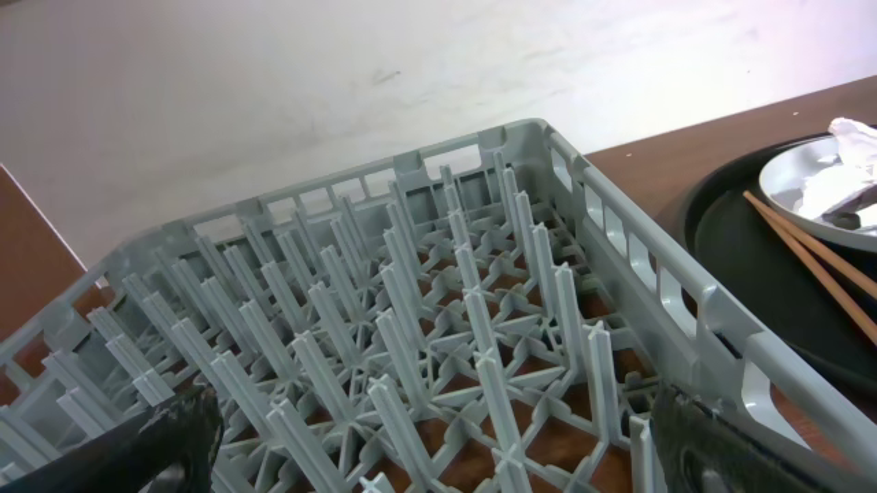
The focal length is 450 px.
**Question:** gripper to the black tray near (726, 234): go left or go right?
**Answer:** From what I can see, right.

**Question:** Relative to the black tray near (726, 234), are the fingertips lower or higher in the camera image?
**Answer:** The fingertips are lower in the camera image.

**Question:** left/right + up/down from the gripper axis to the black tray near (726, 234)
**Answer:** You'd move 24.6 centimeters right and 8.3 centimeters down.

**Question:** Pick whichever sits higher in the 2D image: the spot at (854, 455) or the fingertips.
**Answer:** The fingertips are higher in the 2D image.

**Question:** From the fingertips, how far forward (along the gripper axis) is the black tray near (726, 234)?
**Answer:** 27.3 centimeters along the approach axis.

